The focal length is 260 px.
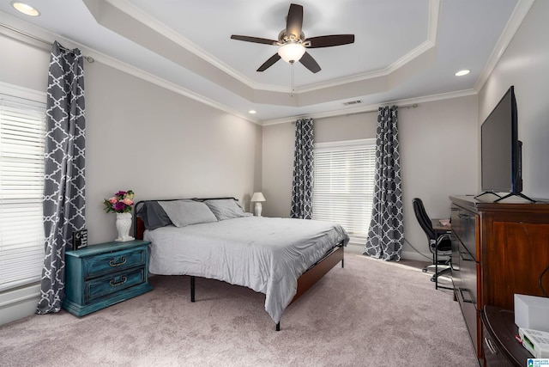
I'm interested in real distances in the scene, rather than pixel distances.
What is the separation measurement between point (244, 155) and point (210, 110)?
1.24 meters

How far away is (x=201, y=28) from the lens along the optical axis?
3061 millimetres

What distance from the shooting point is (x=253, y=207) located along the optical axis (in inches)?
234

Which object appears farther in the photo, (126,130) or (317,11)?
(126,130)

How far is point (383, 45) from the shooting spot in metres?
3.40

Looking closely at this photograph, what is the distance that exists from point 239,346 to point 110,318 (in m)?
1.37

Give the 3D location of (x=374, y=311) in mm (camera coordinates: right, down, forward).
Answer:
(1023, 1308, 2660)

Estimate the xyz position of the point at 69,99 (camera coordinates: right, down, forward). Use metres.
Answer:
(-2.18, -0.89, 2.76)

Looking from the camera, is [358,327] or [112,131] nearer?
[358,327]

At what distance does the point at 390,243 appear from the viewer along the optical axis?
4582 millimetres

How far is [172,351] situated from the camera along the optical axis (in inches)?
79.2

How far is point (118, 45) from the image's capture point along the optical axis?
290cm

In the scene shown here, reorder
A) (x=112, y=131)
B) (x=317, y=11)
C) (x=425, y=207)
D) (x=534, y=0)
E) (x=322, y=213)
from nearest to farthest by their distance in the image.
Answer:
(x=534, y=0) → (x=317, y=11) → (x=112, y=131) → (x=425, y=207) → (x=322, y=213)

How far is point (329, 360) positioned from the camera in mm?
1898

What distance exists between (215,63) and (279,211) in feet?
11.0

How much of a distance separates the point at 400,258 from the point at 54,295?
4809 millimetres

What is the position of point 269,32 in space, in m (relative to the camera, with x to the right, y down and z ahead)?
(-0.06, -1.82, 3.12)

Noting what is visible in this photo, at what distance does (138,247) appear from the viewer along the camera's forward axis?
9.86 ft

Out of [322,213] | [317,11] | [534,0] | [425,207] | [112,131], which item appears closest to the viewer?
[534,0]

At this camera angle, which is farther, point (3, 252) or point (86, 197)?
point (86, 197)

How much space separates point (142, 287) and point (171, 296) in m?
0.37

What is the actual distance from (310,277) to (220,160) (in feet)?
9.75

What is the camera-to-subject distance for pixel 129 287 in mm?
2924
